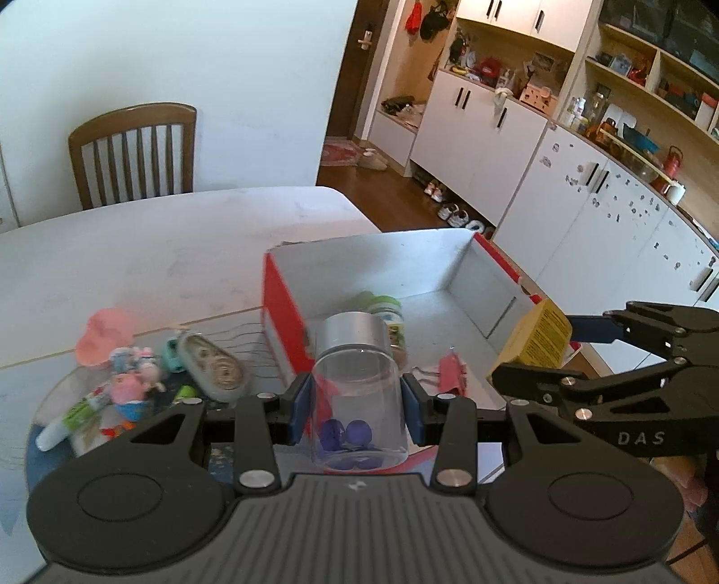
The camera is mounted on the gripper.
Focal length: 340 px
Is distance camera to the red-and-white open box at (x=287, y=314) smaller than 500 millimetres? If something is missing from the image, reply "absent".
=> yes
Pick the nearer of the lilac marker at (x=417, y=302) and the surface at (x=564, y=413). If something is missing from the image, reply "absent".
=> absent
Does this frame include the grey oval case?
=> yes
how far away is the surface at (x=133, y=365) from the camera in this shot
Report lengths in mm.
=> 263 millimetres
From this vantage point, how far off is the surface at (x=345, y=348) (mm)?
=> 146 millimetres
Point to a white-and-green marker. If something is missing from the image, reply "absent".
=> (x=76, y=413)
